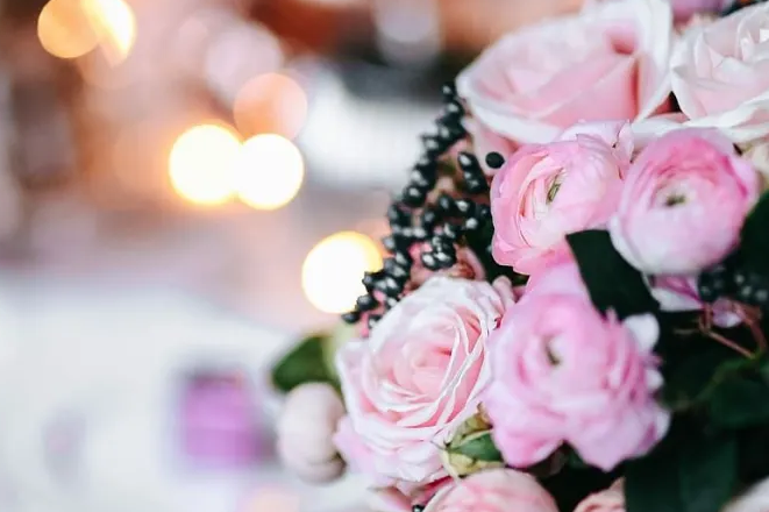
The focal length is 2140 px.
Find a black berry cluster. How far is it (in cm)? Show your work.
Position in the image: (432, 213)
Edge pixels: (372, 325), (462, 104)
Span in the image = √((462 − 372)² + (325 − 104)²) = 239 px
Physical span ≈ 7.2 cm
Depth = focal length × physical span ÷ span in the image = 2140 × 7.2 ÷ 239 = 64.5 cm
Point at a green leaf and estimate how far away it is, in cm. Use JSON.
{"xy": [682, 486], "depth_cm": 54.1}
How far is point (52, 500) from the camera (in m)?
0.96
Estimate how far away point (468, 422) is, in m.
0.58
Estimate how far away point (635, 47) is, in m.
0.64
